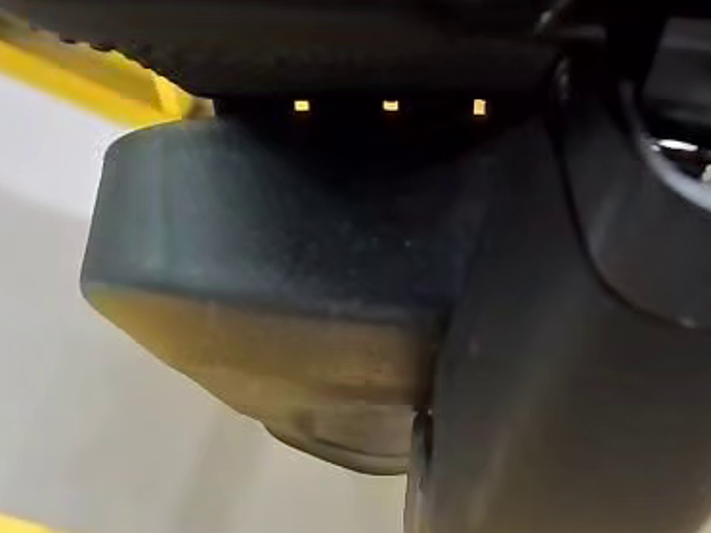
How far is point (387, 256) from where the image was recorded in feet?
0.294

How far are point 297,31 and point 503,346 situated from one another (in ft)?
0.160

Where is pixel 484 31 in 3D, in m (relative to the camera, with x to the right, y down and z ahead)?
(0.014, -0.025, 0.059)

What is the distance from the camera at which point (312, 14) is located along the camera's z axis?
6.0cm

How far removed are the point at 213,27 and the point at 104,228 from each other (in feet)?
0.166

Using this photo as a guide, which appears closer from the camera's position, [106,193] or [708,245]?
[708,245]

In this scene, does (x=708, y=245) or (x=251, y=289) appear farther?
(x=251, y=289)

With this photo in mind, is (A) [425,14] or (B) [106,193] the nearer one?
(A) [425,14]

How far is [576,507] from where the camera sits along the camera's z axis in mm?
85

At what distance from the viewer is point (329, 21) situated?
0.061 m

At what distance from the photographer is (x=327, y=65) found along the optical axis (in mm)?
78

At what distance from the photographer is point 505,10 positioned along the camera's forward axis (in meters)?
0.057

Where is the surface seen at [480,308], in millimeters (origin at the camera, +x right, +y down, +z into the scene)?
(18, 6, 83)

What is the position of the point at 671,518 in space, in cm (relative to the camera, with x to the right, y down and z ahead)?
(4.5, 3.5, 8.2)

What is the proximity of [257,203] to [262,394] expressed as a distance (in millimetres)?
37

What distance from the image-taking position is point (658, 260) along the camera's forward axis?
0.063m

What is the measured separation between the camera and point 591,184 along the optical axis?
0.214ft

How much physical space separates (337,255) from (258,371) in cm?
2.7

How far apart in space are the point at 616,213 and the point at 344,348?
4.8 cm

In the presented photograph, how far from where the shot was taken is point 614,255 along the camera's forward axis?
0.065 meters
